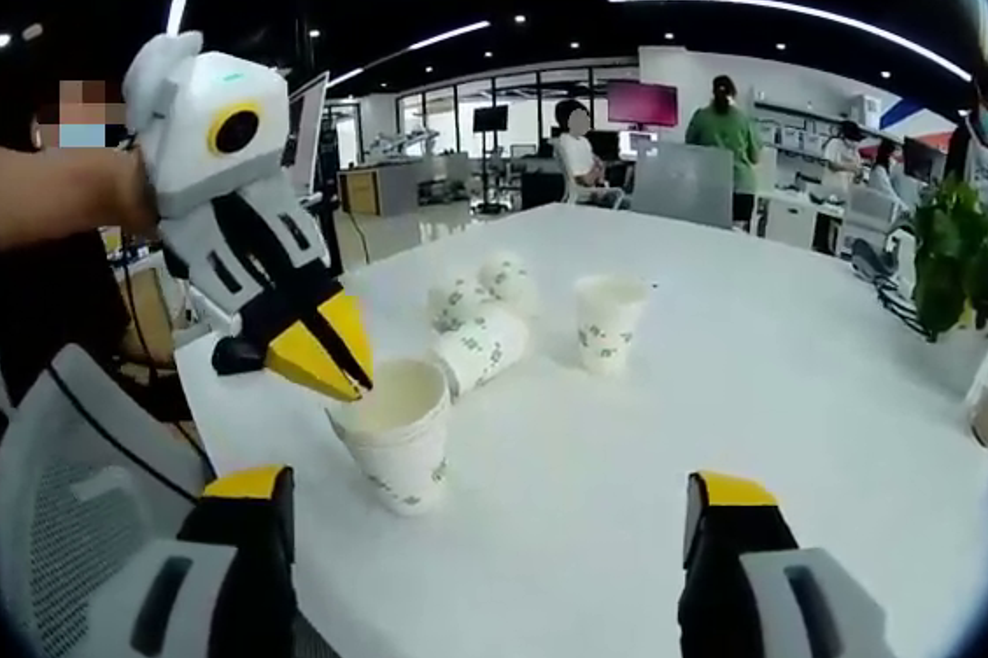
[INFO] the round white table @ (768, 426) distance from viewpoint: 25 cm
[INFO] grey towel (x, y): grey towel not visible
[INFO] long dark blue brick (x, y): long dark blue brick not found
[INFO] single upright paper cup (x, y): (605, 322)
